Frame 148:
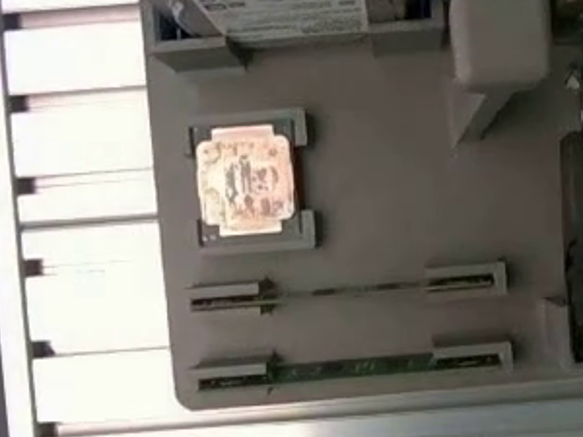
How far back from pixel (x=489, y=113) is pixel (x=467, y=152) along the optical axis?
7.7 centimeters
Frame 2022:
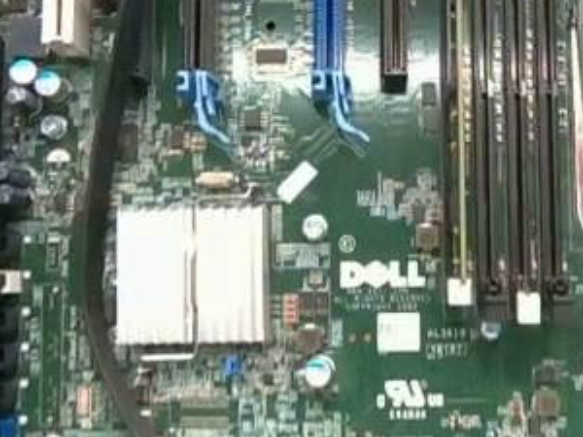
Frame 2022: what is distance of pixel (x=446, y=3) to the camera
24.5 centimeters
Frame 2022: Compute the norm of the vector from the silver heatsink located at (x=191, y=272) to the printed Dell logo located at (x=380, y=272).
5.7 centimeters
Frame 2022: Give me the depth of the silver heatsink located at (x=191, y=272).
23.8 centimeters
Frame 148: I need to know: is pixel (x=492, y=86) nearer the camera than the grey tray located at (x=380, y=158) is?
yes
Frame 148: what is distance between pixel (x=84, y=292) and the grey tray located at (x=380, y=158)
15.8 centimeters
